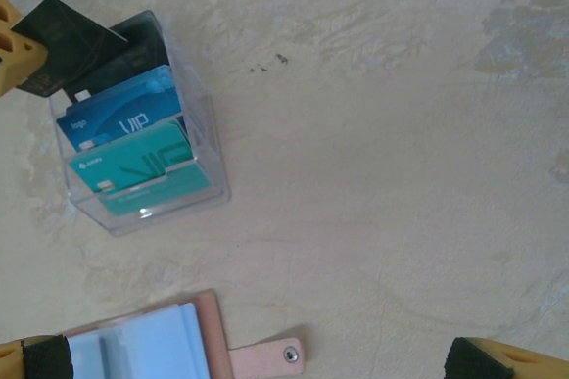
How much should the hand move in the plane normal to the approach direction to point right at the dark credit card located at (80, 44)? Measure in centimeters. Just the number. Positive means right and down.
(-11.0, -6.1)
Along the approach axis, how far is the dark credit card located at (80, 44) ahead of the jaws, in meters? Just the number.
0.190
